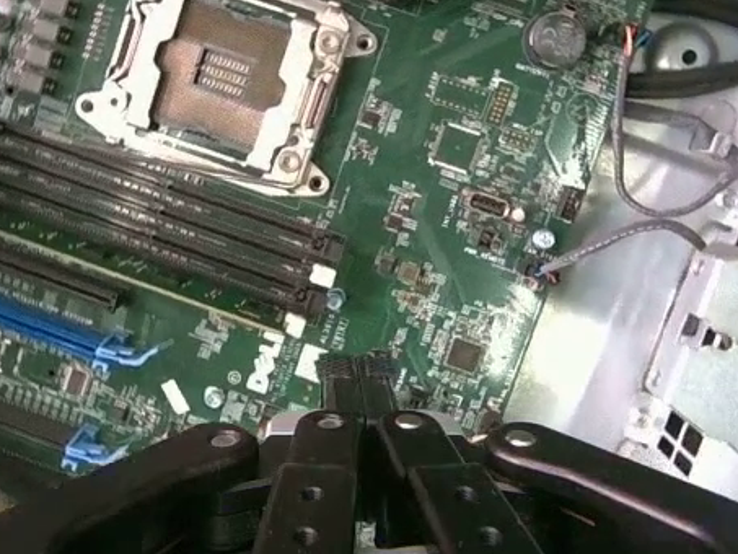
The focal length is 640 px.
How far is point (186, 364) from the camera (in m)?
0.26
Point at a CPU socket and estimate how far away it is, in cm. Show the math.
Position in the image: (220, 82)
Endpoints: (120, 31), (332, 97)
Span in pixels = √((332 - 120)² + (97 - 31)²) = 222 px
True span ≈ 8.5 cm
Depth = focal length × true span / span in pixels = 640 × 8.5 / 222 = 24.5 cm
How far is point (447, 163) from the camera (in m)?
0.24
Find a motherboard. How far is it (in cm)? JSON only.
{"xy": [158, 150], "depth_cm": 24.9}
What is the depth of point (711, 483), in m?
0.22
